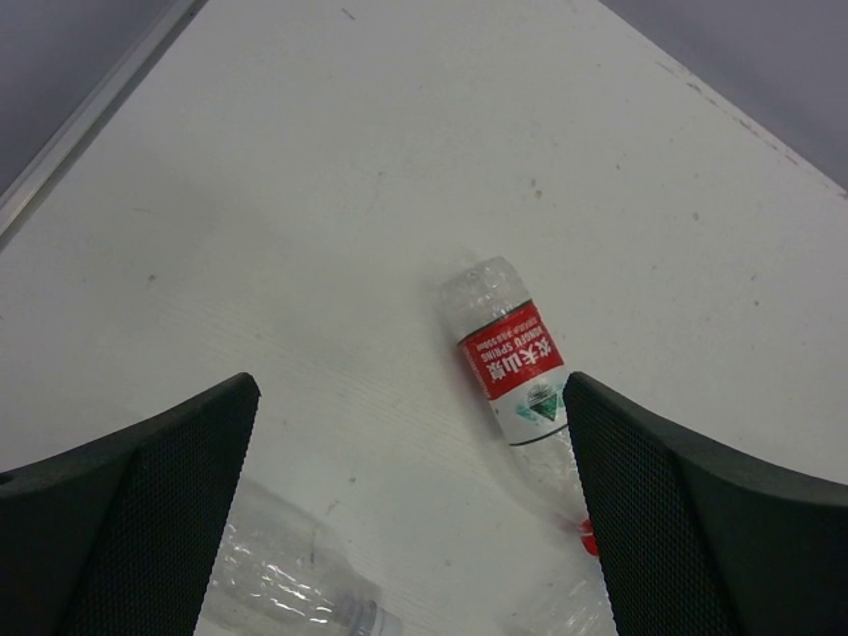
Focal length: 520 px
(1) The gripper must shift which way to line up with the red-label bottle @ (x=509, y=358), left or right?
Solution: It's right for the red-label bottle @ (x=509, y=358).
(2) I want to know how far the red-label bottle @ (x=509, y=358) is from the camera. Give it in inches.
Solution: It's about 14 inches away.
